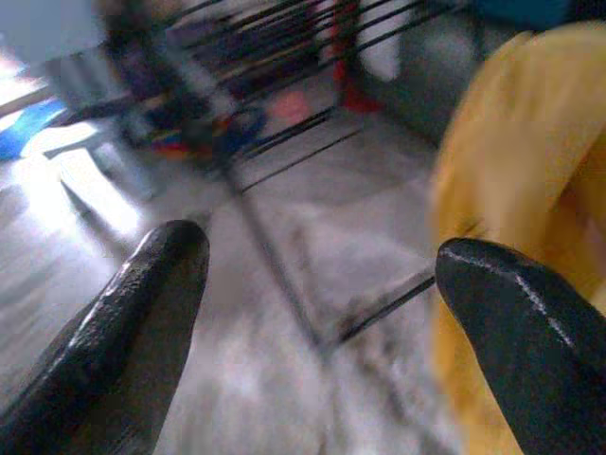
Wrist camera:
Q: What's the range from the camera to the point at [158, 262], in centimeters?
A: About 7.5 cm.
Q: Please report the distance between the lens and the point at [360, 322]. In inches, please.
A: That's 32.4 in.
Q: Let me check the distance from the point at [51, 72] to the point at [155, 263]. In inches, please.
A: ~55.3 in
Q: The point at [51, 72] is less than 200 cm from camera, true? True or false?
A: true
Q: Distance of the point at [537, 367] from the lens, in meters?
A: Approximately 0.066 m.
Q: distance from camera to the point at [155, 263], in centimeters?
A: Somewhere near 7.5 cm.
